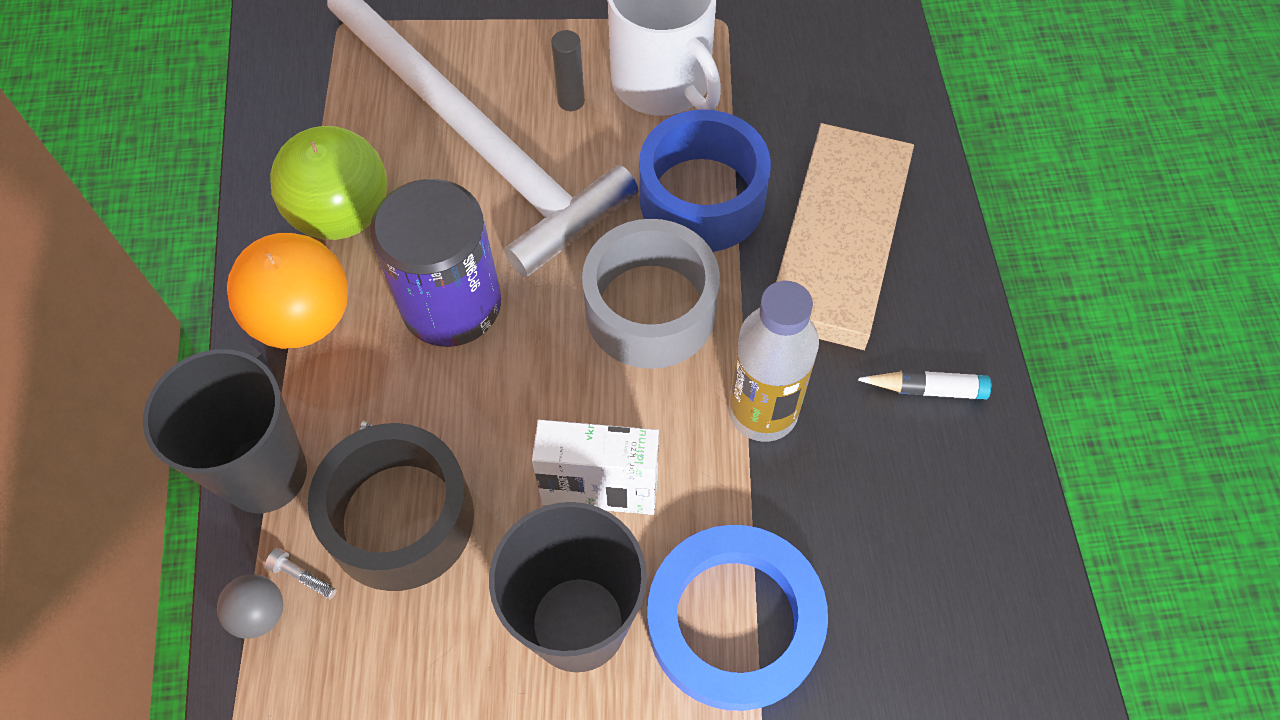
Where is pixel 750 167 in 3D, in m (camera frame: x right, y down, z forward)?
(0.084, -0.146, 0.869)

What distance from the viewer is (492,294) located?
0.808 metres

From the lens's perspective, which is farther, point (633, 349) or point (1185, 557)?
point (1185, 557)

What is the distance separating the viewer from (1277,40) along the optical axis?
69.00 inches

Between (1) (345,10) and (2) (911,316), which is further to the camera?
(1) (345,10)

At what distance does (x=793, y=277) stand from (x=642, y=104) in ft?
0.656

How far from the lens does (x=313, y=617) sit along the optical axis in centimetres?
74.2

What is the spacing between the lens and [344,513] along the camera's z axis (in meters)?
0.772

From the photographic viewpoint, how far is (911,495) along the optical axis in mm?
778

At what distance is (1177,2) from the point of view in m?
1.788

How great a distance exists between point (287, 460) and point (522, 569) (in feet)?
0.561

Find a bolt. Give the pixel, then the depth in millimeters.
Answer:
(297,572), 743 millimeters

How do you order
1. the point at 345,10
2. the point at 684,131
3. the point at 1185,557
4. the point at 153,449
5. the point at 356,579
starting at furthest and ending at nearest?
the point at 1185,557
the point at 345,10
the point at 684,131
the point at 356,579
the point at 153,449

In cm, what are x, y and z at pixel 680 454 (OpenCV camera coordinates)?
(2.8, 6.5, 79.1)

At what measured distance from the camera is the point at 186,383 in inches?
28.19

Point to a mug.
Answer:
[663,56]

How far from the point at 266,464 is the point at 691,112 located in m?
0.399

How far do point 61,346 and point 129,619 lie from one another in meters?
0.322

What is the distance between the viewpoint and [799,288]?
2.212ft
